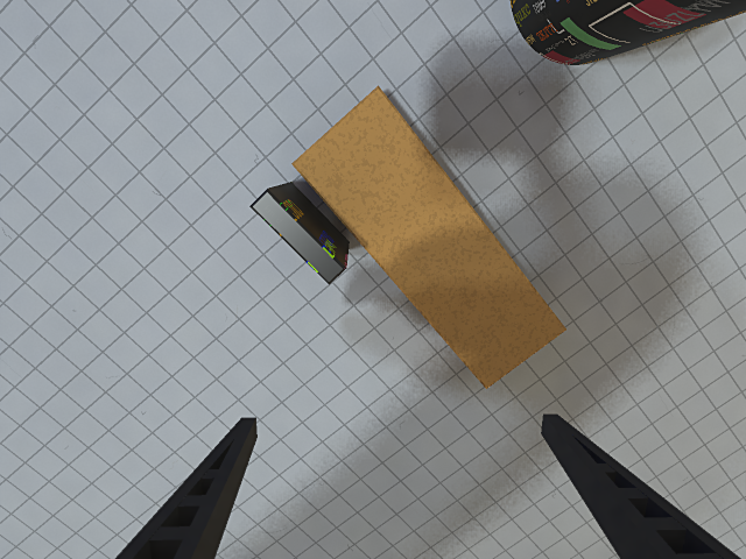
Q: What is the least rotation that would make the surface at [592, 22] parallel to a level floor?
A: ~87 deg.
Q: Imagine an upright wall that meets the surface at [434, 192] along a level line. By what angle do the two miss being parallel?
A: ~90 deg.
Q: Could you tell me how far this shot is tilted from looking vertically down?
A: ~15 deg.
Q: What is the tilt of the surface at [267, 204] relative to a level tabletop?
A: ~1 deg.
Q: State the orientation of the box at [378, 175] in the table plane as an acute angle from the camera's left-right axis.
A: ~50 deg.
